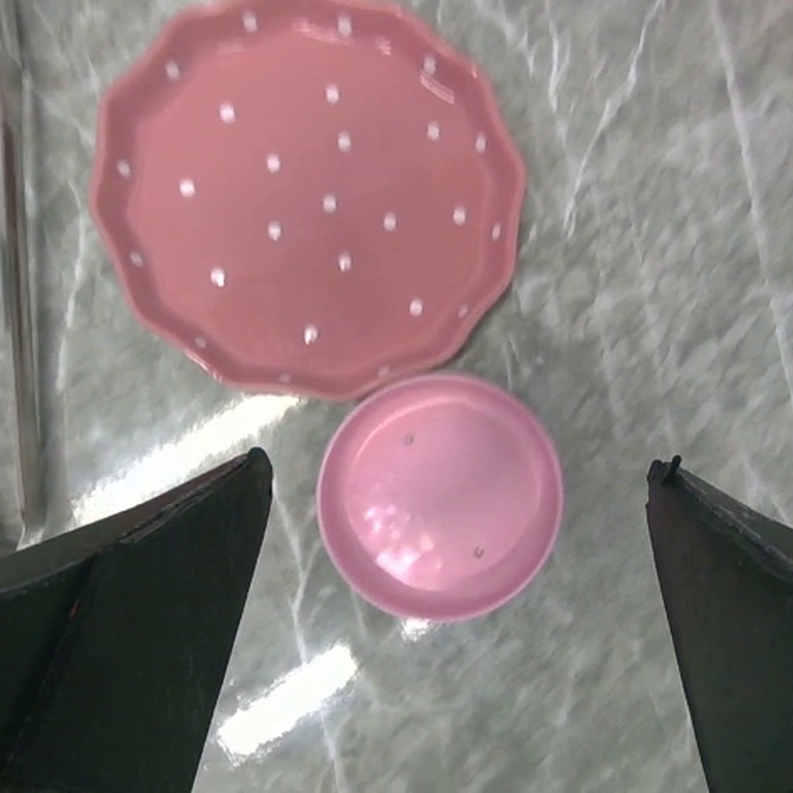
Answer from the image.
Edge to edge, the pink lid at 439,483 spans 112 mm.
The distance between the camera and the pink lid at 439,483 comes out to 322 mm.
